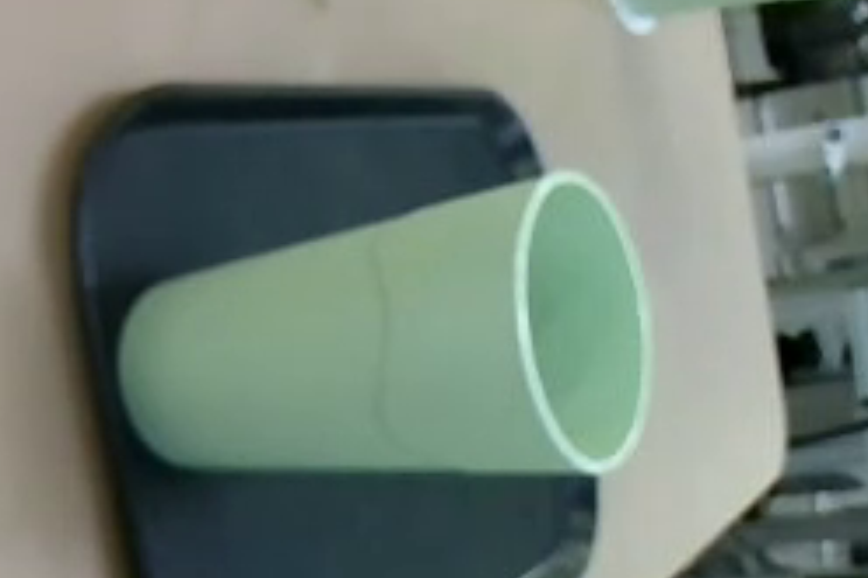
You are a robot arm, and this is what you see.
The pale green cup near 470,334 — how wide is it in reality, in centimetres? 7.2
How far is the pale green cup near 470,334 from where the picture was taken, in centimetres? 33.2
